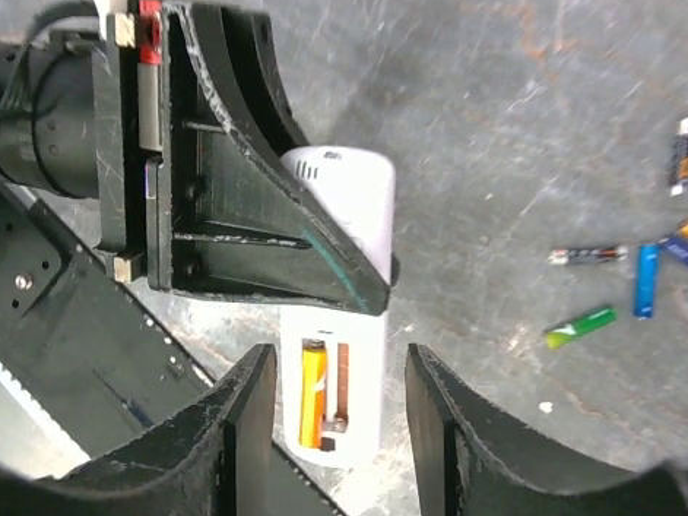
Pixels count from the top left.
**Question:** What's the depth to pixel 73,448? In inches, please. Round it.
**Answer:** 17 in.

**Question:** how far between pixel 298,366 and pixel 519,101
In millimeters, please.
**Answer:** 215 mm.

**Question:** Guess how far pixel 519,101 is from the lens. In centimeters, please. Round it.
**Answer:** 35 cm.

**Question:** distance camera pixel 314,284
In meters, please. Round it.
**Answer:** 0.21 m.

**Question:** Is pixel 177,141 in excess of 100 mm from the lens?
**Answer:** Yes.

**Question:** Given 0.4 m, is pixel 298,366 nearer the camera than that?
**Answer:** Yes.

